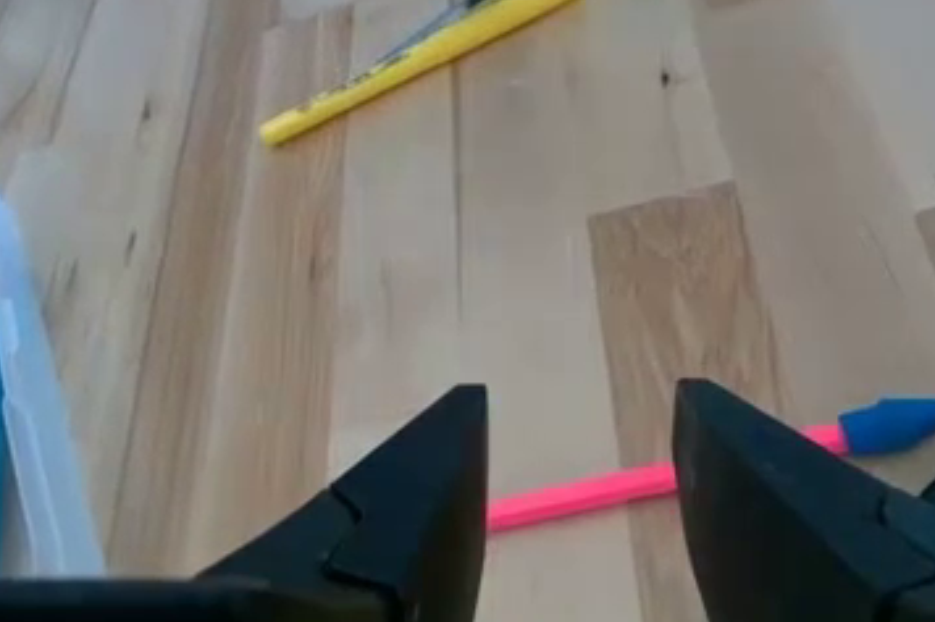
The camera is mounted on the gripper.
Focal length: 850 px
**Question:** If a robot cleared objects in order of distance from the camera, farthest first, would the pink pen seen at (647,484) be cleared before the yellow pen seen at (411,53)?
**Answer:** no

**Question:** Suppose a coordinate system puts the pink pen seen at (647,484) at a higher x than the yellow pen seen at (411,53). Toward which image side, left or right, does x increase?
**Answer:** right

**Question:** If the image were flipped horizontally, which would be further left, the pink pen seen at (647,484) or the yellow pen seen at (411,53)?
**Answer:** the pink pen

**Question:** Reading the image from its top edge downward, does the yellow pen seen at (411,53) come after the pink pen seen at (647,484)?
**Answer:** no

